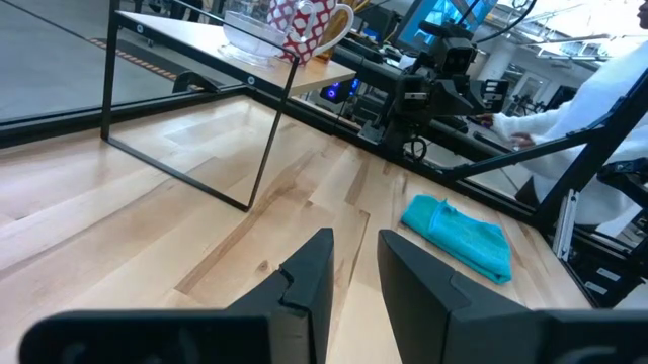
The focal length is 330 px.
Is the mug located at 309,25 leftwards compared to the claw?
Yes
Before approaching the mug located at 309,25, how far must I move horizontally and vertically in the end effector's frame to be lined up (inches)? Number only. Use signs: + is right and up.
(-1, 4)
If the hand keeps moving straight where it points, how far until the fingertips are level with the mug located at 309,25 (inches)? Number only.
15
